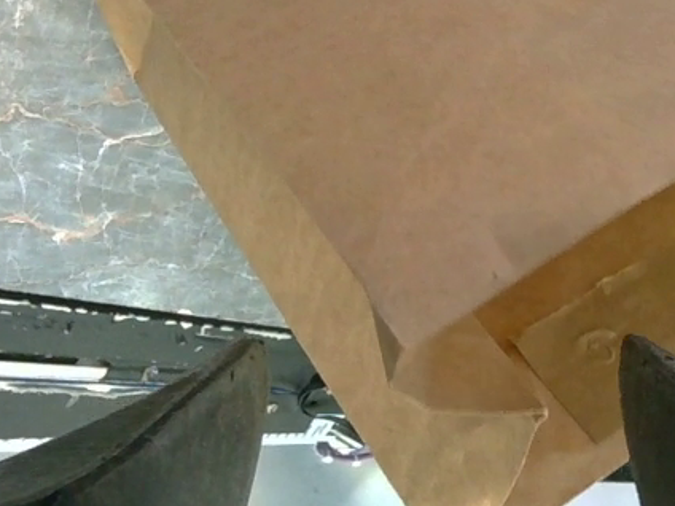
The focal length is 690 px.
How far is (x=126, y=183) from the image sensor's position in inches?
16.63

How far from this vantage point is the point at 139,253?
458mm

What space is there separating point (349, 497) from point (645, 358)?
2.388ft

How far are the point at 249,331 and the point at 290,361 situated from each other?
6.0 centimetres

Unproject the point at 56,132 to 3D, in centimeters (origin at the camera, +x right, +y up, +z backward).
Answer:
(-14.3, 6.2, -38.6)

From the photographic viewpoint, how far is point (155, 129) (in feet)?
1.341

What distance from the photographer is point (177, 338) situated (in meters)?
0.517

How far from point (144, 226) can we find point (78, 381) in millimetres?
129

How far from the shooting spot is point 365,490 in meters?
0.812

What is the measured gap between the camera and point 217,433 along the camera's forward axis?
0.118 meters

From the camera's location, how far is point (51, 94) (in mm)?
372

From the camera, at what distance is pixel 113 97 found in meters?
0.387

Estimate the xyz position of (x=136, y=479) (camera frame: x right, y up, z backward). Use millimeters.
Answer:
(-25, -28, -90)

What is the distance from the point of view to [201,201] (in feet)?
1.488

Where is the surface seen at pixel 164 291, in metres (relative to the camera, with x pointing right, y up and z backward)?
(-0.113, -0.026, -0.487)

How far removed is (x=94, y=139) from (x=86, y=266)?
87 mm

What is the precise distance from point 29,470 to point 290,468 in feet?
2.106
